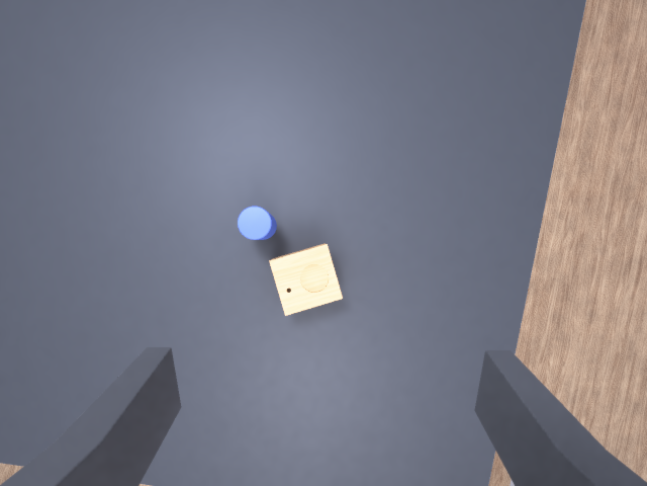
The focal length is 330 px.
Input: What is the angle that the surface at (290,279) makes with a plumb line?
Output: 90 deg
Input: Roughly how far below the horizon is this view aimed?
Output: 86 deg
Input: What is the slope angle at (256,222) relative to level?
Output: 0 deg
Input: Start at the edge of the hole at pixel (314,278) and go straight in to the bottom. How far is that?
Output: 0.2 in
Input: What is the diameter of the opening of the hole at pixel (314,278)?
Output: 1.4 in
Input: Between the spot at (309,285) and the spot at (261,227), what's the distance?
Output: 3.7 in
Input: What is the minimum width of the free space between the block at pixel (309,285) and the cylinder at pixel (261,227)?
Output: 1.1 in
